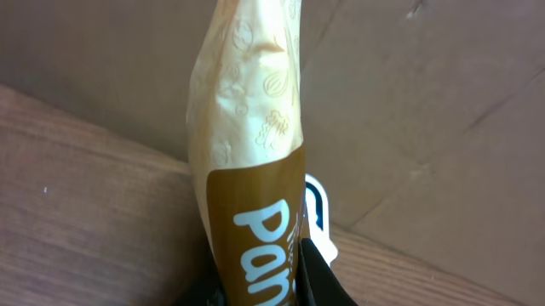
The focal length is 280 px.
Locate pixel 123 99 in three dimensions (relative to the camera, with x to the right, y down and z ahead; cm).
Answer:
(-14.4, -5.1, 27.0)

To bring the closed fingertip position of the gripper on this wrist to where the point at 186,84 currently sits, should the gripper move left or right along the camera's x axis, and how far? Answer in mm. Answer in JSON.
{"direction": "left", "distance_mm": 75}

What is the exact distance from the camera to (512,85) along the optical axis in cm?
19.5

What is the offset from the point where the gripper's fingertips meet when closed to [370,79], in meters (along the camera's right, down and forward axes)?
(0.078, -0.091, 0.117)

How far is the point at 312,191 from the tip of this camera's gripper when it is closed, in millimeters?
131

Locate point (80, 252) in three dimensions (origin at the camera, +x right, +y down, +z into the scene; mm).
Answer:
(-144, 76, 208)

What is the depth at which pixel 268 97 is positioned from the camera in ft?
0.211

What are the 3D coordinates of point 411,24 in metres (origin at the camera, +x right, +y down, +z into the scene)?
(0.094, -0.085, 0.182)

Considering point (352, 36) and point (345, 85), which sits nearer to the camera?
point (352, 36)

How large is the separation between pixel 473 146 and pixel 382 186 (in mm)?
85

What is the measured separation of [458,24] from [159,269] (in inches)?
11.01

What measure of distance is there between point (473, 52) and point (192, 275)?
0.268 meters

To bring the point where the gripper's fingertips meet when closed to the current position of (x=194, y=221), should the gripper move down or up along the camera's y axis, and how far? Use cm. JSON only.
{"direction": "down", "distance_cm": 3.1}

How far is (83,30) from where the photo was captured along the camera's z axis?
0.232m

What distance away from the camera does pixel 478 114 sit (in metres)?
0.213

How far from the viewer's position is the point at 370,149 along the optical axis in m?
0.254

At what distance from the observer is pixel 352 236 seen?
32.2 cm

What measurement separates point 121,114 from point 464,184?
34.5 cm

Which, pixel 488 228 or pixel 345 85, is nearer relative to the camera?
pixel 345 85

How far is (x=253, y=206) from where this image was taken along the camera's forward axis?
6.4 centimetres

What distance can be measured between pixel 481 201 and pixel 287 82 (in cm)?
29.6

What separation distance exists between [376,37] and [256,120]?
166 millimetres

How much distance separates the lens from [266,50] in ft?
0.210

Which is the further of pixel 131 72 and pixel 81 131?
pixel 81 131

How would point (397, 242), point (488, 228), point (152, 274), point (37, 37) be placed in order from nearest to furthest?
point (152, 274) → point (37, 37) → point (488, 228) → point (397, 242)

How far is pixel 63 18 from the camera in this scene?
0.229m

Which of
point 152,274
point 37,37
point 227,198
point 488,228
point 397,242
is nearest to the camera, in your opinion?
point 227,198
